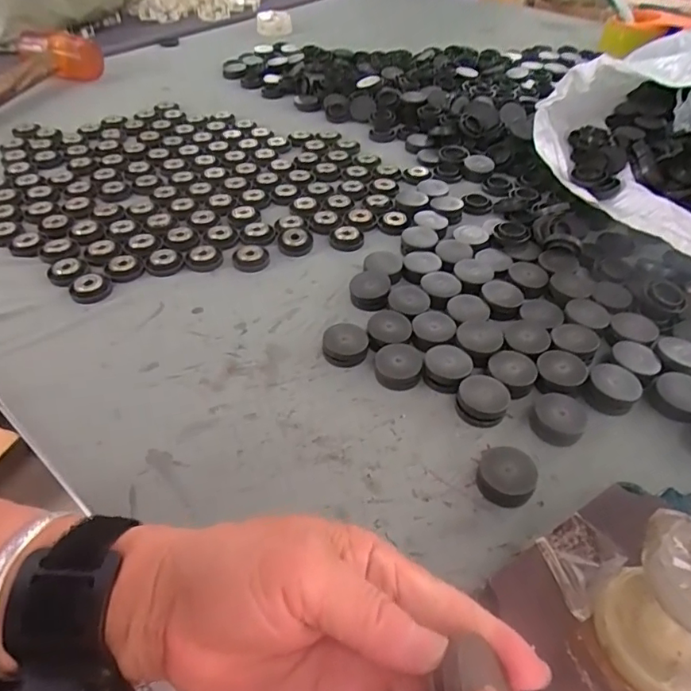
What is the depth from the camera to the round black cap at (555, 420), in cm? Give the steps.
Edges: (529, 419), (587, 419)
Real size across the view ≈ 3.8 cm
Apparent size = 587 - 529 = 58 px
Focal length ≈ 520 px
Distance = focal length * real size / apparent size = 520 * 3.8 / 58 = 34.1 cm
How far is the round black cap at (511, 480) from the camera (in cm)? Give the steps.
Edges: (475, 477), (538, 477)
Real size across the view ≈ 3.7 cm
Apparent size = 538 - 475 = 63 px
Distance = focal length * real size / apparent size = 520 * 3.7 / 63 = 30.5 cm
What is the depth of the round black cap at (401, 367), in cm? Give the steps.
Edges: (374, 365), (423, 365)
Real size across the view ≈ 3.5 cm
Apparent size = 423 - 374 = 49 px
Distance = focal length * real size / apparent size = 520 * 3.5 / 49 = 37.1 cm
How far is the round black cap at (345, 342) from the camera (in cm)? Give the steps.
Edges: (321, 345), (369, 345)
Real size across the view ≈ 3.5 cm
Apparent size = 369 - 321 = 48 px
Distance = focal length * real size / apparent size = 520 * 3.5 / 48 = 37.9 cm
